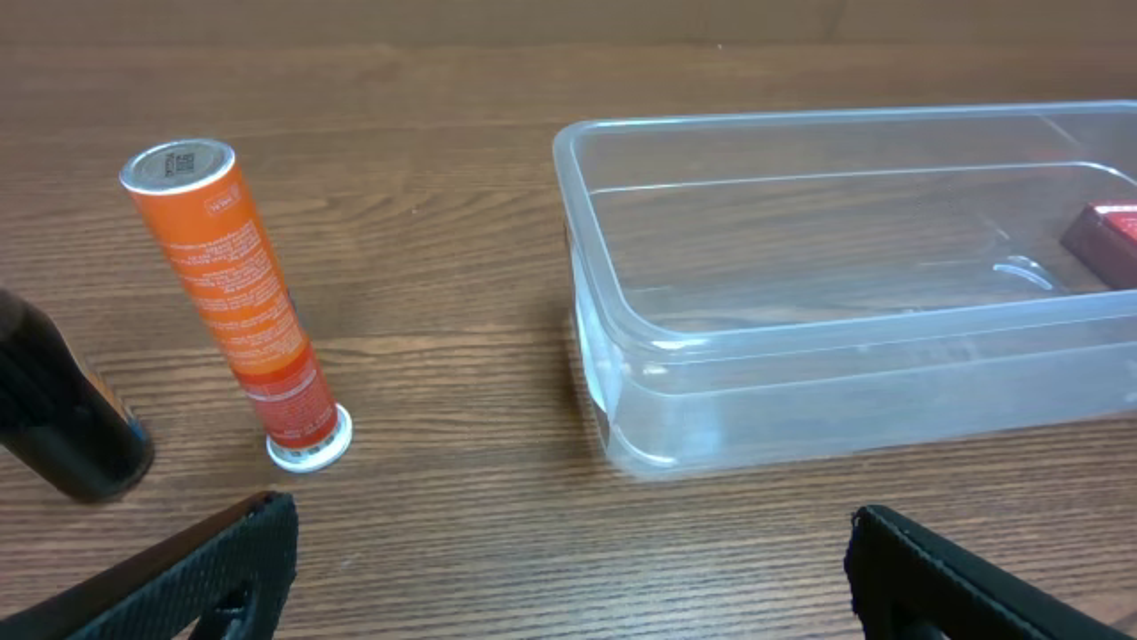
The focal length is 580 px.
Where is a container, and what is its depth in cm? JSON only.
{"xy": [839, 301], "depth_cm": 32.4}
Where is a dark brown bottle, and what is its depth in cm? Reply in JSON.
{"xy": [73, 434], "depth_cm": 20.2}
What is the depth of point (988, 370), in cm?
22.1
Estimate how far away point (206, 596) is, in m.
0.073
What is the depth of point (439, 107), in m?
0.457
